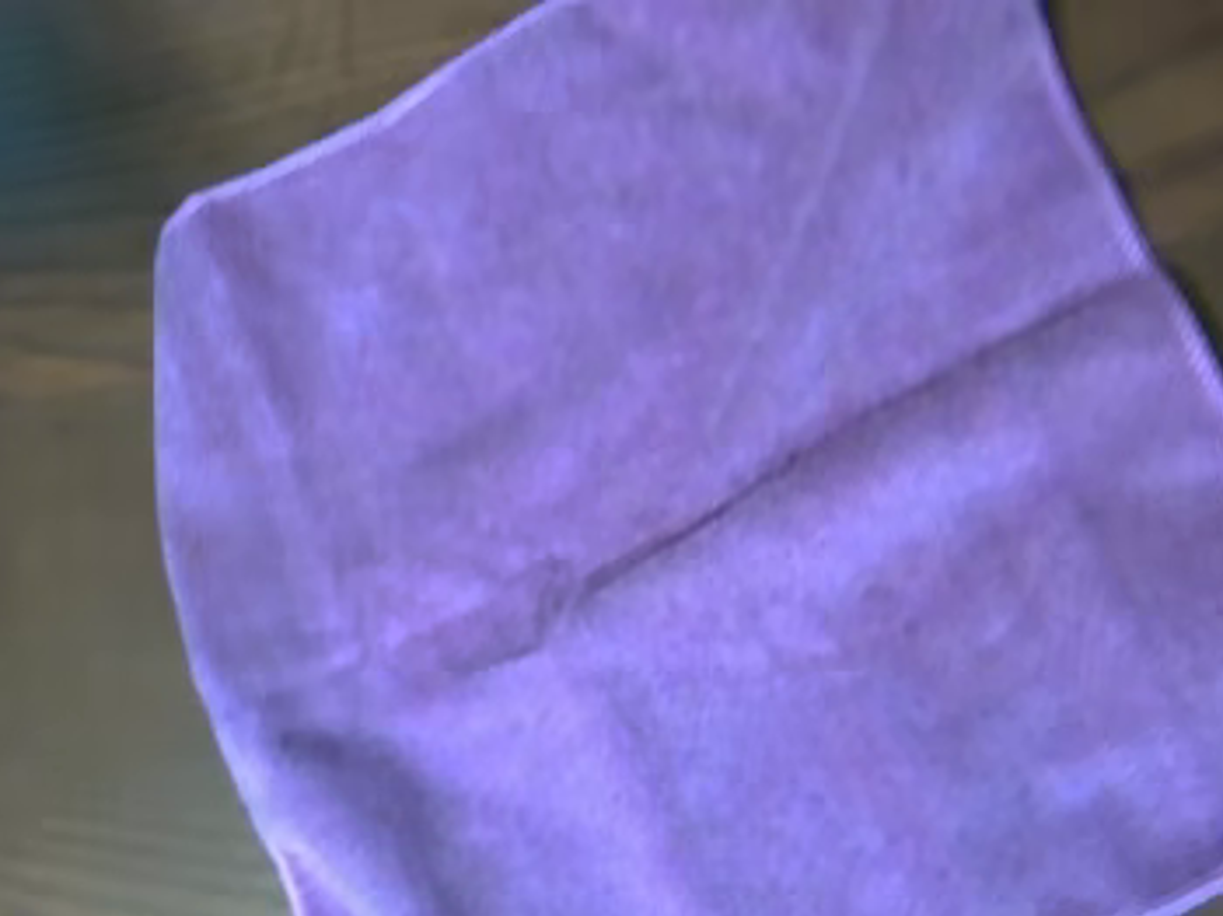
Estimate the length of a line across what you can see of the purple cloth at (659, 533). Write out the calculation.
Physical span: about 29.2 cm
Opposite edges: (208, 701), (1198, 335)
Apparent span = sqrt((1198 - 208)^2 + (701 - 335)^2) = 1055 px
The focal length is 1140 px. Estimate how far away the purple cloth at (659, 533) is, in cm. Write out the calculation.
Depth = focal length * physical span / apparent span = 1140 * 29.2 / 1055 = 31.6 cm
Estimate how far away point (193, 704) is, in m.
0.36
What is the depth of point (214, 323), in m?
0.36
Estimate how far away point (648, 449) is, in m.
0.31
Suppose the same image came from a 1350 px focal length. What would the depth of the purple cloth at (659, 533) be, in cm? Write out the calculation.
Depth = focal length * physical span / apparent span = 1350 * 29.2 / 1055 = 37.4 cm
